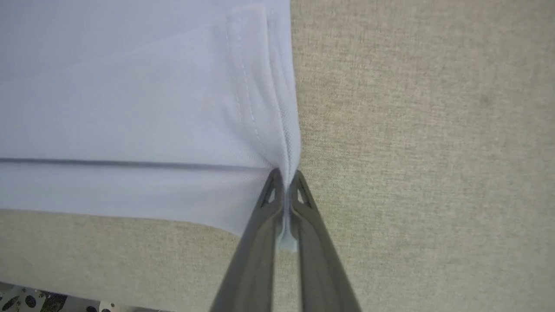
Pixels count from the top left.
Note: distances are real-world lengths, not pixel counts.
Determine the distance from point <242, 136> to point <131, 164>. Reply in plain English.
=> distance from point <242, 136> to point <131, 164> is roughly 67 mm
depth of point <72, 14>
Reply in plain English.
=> The depth of point <72, 14> is 107 mm.
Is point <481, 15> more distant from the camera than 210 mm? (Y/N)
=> N
